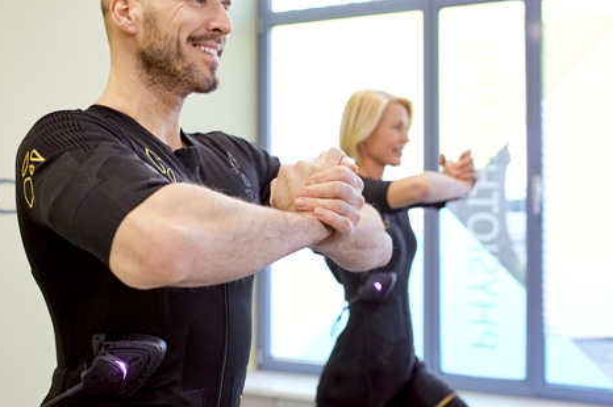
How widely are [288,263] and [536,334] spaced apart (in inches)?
61.6

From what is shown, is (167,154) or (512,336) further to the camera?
(512,336)

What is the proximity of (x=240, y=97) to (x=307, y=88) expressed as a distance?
1.45 feet

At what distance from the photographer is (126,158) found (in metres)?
0.97

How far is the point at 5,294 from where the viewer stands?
2.72m

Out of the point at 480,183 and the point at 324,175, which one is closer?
the point at 324,175

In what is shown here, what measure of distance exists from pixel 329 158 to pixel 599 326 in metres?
3.06

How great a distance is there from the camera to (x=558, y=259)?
3882 mm

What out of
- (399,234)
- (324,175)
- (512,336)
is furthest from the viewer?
(512,336)

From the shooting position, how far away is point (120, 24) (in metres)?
1.31

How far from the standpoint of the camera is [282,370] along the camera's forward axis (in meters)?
4.48

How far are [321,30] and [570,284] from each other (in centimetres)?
212

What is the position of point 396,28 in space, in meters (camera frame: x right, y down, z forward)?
(0.54, -1.06, 4.26)

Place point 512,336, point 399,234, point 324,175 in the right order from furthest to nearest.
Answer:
point 512,336 → point 399,234 → point 324,175

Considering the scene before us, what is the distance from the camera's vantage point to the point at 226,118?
13.9ft

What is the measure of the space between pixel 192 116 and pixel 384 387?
1.94 metres

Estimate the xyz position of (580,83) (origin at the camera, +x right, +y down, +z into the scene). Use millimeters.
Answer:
(1484, -652, 3834)

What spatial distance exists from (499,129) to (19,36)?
100.0 inches

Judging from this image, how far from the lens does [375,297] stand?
2.49m

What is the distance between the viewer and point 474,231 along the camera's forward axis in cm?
404

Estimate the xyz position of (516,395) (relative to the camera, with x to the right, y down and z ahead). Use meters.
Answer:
(1.15, 1.05, 3.92)

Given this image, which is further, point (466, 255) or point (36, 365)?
point (466, 255)

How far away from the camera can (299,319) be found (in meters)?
4.51
